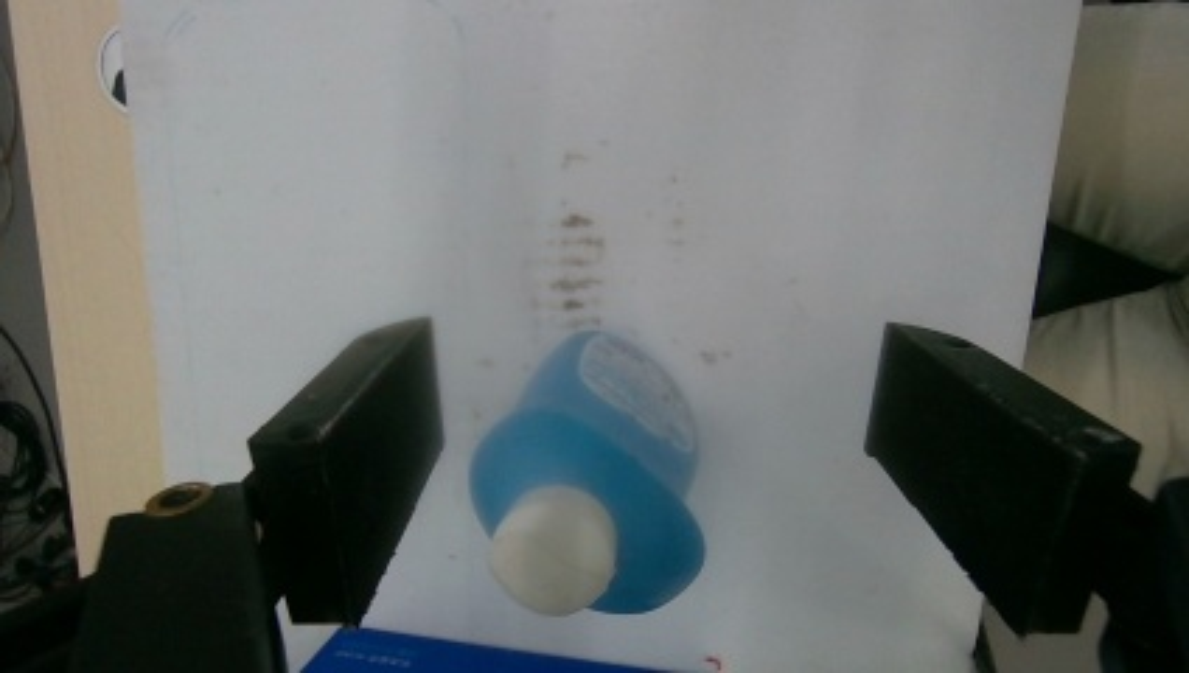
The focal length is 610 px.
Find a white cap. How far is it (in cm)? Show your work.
Location: (556, 534)
Edges: (511, 595), (601, 506)
Size in pixels = √((601 − 511)² + (595 − 506)²) = 127 px
Actual size ≈ 3.2 cm
Depth = focal length × actual size / size in pixels = 610 × 3.2 / 127 = 15.4 cm
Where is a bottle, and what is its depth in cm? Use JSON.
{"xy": [584, 464], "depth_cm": 17.8}
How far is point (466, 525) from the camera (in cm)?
37.0
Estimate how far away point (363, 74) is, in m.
0.33
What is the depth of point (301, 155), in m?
0.34
